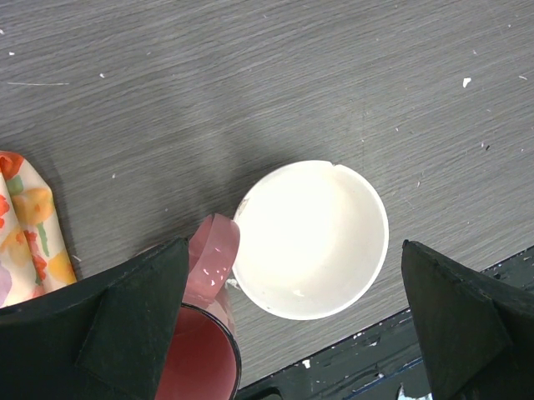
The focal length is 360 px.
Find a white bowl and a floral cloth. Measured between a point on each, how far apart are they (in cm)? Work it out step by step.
White bowl: at (311, 220), depth ≈ 30.6 cm
Floral cloth: at (9, 264), depth ≈ 22.4 cm
Gap across the image ≈ 19.4 cm
Depth gap = 30.6 - 22.4 = 8.2 cm
Total distance = √(gap across the image² + depth gap²) = √(19.4² + 8.2²) = 21.1 cm
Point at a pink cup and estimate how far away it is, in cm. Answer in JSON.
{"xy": [200, 377], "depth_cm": 22.3}
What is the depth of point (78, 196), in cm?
26.6
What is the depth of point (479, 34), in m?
0.327
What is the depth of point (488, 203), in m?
0.362
